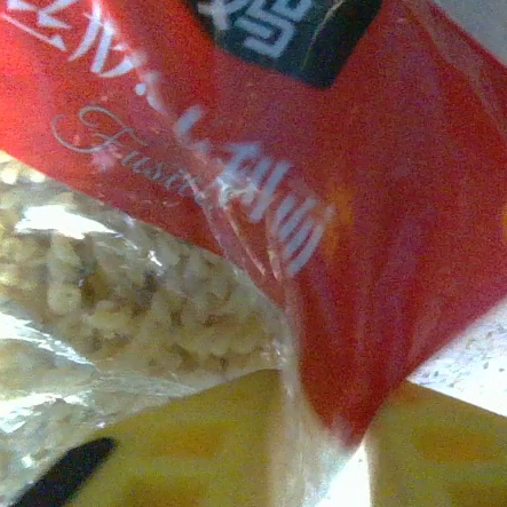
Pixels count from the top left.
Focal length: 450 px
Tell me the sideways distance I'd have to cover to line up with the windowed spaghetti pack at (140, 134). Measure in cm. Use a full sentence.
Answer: Centering the tool tip on the windowed spaghetti pack at (140, 134) calls for a sideways translation of 3.0 centimeters left.
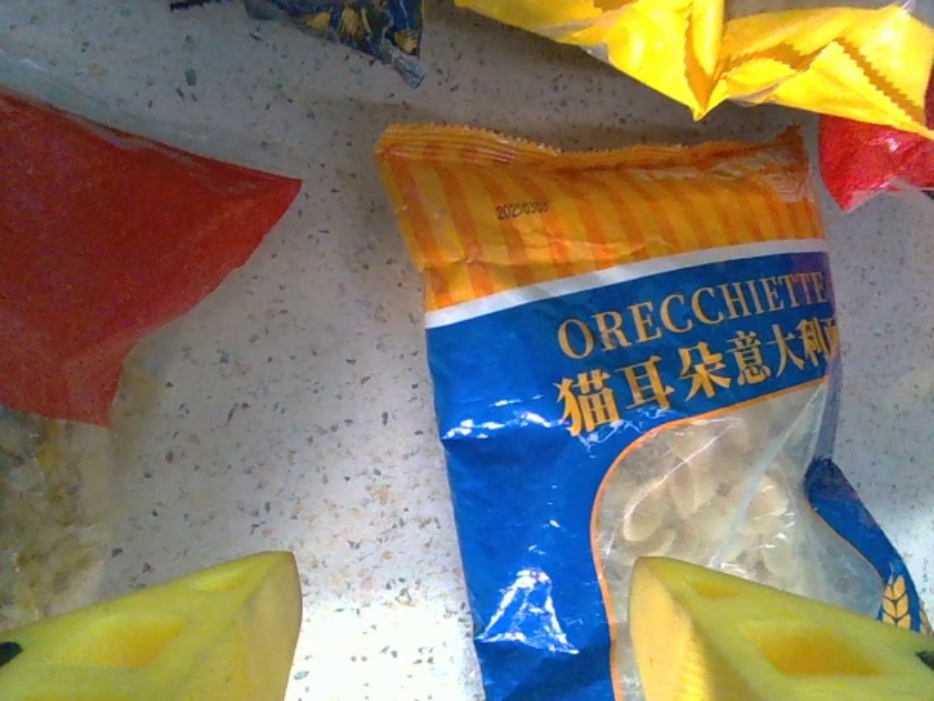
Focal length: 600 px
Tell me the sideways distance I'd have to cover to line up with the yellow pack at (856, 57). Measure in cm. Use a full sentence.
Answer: Centering the tool tip on the yellow pack at (856, 57) calls for a sideways translation of 11.1 centimeters right.
